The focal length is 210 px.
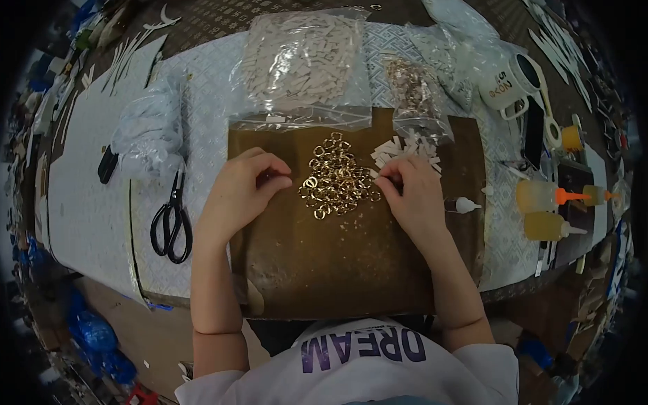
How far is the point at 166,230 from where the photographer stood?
315 mm

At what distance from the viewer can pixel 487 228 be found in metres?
0.33

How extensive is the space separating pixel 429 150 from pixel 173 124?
1.435 ft

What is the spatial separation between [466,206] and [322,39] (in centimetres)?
37.2

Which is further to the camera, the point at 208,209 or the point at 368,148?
the point at 368,148

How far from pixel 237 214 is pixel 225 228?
0.071 feet

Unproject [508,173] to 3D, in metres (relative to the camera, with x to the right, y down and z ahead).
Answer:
(0.398, -0.068, 0.330)

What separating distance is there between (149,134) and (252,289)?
31.4 centimetres

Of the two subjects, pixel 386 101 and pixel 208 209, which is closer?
pixel 208 209

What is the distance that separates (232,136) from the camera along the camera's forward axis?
317 mm

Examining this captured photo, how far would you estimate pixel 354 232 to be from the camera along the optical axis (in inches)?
12.44

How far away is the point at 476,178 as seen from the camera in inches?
12.67

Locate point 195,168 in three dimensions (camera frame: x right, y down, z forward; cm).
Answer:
(-22.2, -6.0, 32.1)

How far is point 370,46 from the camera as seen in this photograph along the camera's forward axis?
1.065 ft

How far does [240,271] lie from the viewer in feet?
1.04

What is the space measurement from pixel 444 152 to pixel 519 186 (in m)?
0.24

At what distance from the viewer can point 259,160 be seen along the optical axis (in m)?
0.24

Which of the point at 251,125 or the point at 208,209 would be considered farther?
the point at 251,125

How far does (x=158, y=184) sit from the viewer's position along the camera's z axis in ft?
1.05

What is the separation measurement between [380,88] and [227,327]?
466mm

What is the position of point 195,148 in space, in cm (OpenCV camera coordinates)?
(-22.6, -9.6, 32.0)
